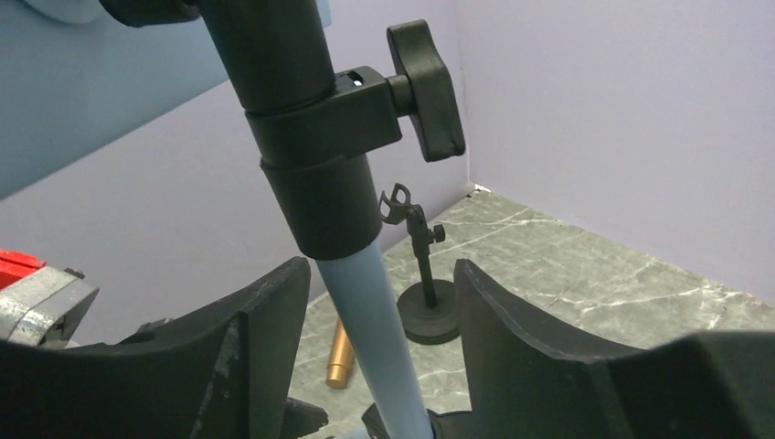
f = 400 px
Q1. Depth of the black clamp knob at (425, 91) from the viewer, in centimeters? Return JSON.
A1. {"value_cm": 9.6}

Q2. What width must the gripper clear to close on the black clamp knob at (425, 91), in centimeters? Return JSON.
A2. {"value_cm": 1.4}

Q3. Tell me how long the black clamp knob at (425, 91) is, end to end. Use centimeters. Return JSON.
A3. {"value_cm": 3.6}

